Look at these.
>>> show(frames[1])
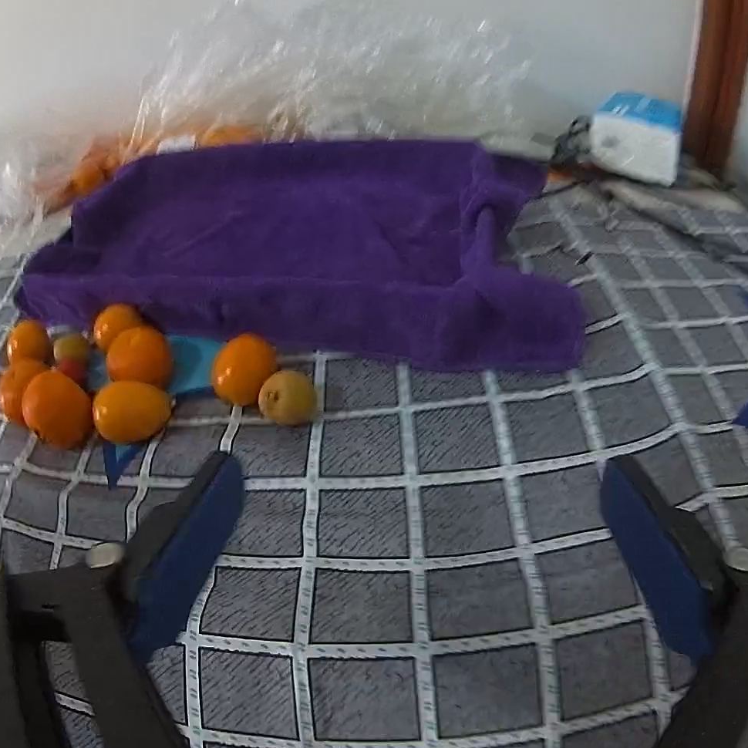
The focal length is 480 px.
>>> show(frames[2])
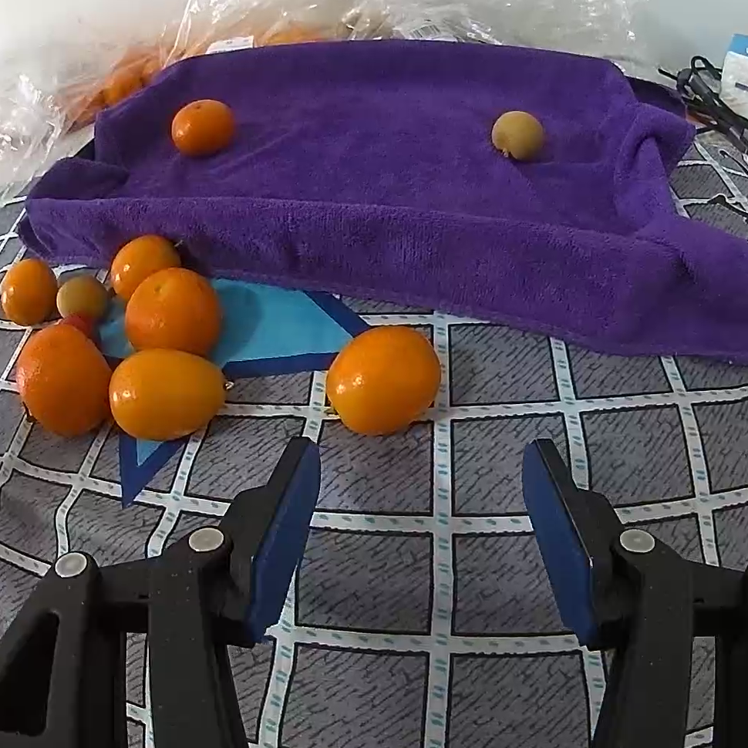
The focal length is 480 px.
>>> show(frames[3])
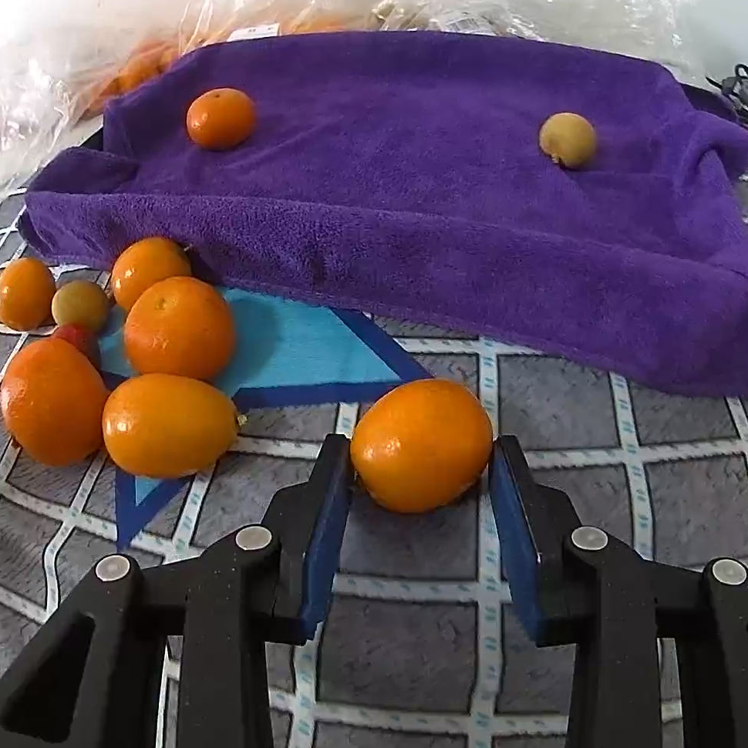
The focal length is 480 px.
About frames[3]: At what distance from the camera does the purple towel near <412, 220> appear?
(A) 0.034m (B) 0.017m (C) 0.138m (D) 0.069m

(C)

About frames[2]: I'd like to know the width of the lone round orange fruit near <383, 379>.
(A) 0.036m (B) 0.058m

(A)

